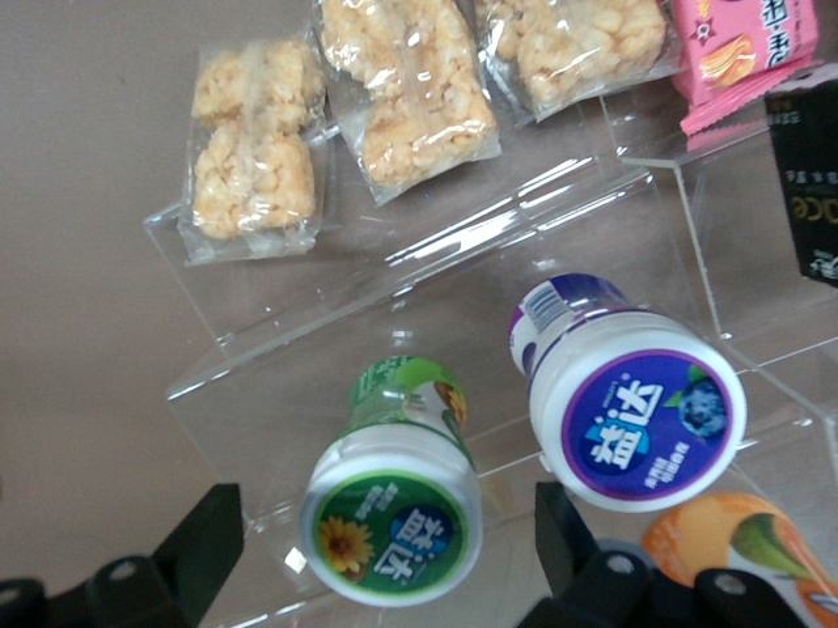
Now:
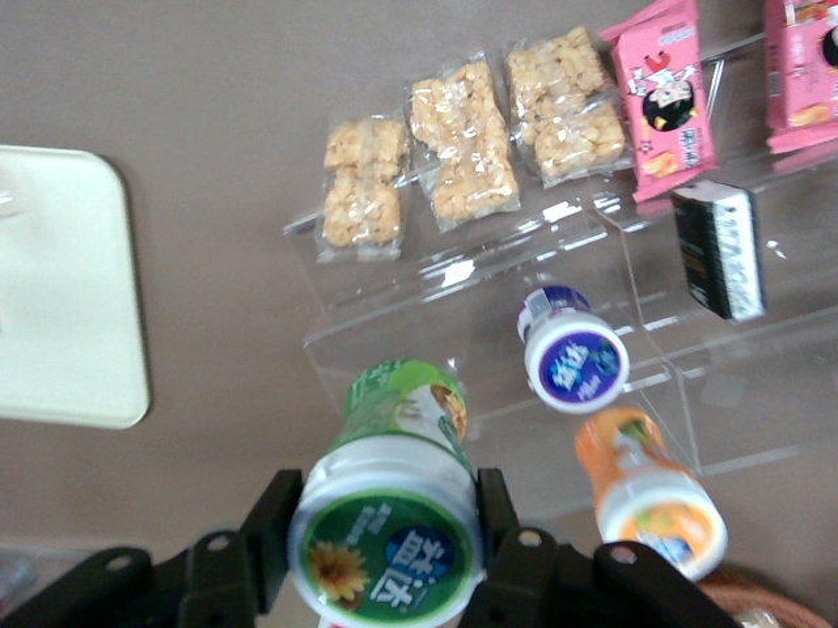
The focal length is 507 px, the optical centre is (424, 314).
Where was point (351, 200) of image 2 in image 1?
[232, 164]
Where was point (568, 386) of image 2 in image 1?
[623, 463]
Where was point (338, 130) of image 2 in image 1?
[213, 62]
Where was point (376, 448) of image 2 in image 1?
moved
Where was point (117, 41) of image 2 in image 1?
out of view
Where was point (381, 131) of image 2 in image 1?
[276, 56]
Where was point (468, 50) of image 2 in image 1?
out of view
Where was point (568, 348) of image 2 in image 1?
[623, 390]
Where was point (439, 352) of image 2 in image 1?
hidden
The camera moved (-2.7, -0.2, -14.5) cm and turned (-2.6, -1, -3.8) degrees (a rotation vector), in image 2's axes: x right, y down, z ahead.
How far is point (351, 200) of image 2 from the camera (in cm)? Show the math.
In image 1: (232, 164)
Lens distortion: small
With the camera's turn undone = (232, 164) rotated by (2.6, 1, 3.8) degrees = (250, 127)
Shift in x = 250 − 351 = -101 px
Pixels from centre = 250 − 424 = -174 px
Depth = (focal length × move right − pixels from centre × move ahead) / shift = (507 × (-2.7) − (-174) × (-14.5)) / (-101) = (-1368.9 − 2523) / (-101) = -3891.9 / (-101) = 38.5 cm
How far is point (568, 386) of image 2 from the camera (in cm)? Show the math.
In image 1: (623, 463)
Lens distortion: small
With the camera's turn undone = (623, 463) rotated by (2.6, 1, 3.8) degrees = (621, 452)
Shift in y = 452 − 386 = 66 px
Pixels from centre = 452 − 314 = 138 px
Depth = (focal length × move down − pixels from centre × move ahead) / shift = (507 × (-0.2) − 138 × (-14.5)) / 66 = (-101.4 − (-2001)) / 66 = 1899.6 / 66 = 28.8 cm
